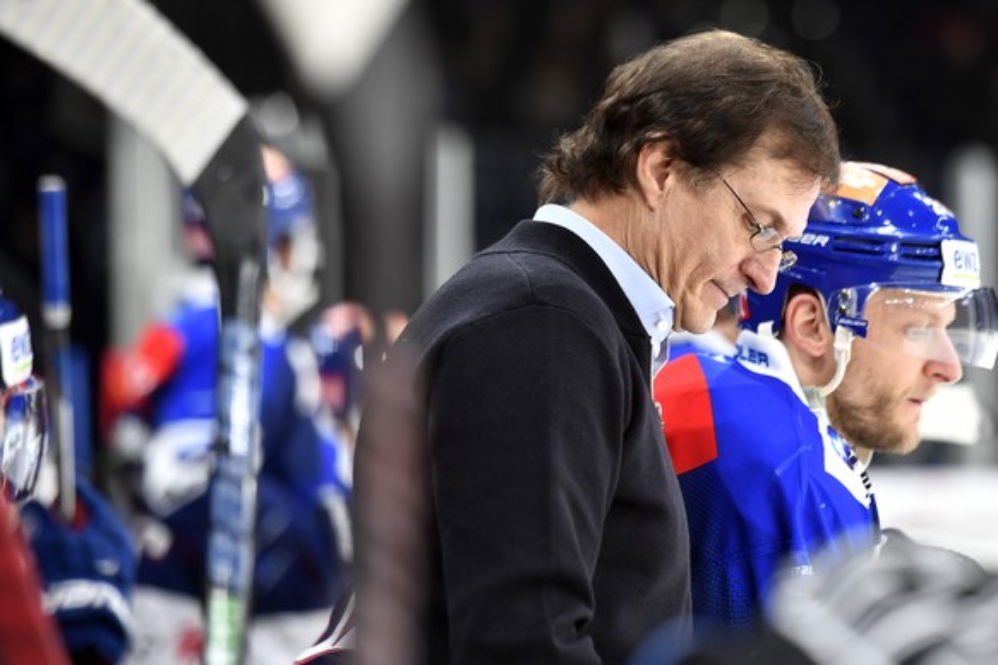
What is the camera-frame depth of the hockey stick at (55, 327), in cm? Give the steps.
Edge pixels: (51, 174), (64, 520)
Real size parallel to the image plane ≈ 29.9 cm
Size in pixels = √((64 - 51)² + (520 - 174)²) = 346 px
Focal length ≈ 8610 px
Depth = focal length · real size / size in pixels = 8610 · 29.9 / 346 = 744.0 cm
